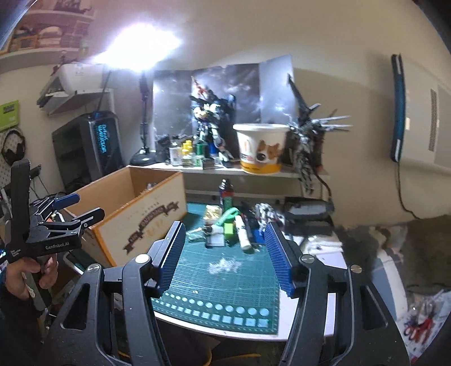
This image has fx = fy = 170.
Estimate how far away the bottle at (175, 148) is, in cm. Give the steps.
Physical size ≈ 11.1 cm
Edges: (175, 136), (175, 166)
Size in the image = 166 - 136 = 30 px
Depth = focal length * physical size / size in the image = 170 * 11.1 / 30 = 62.9 cm
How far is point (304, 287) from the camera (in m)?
0.060
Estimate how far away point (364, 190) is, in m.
0.625
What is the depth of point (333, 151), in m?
0.612
